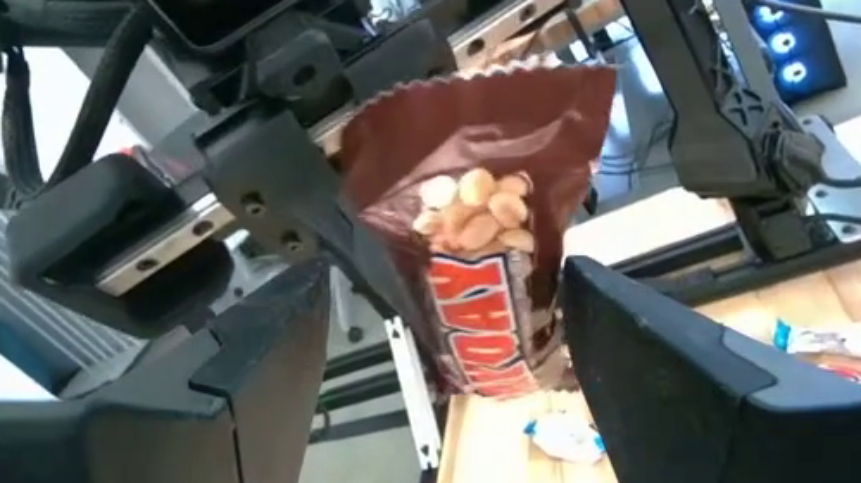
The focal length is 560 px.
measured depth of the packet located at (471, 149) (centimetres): 8.9
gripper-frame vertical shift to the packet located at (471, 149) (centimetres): 3.1 up
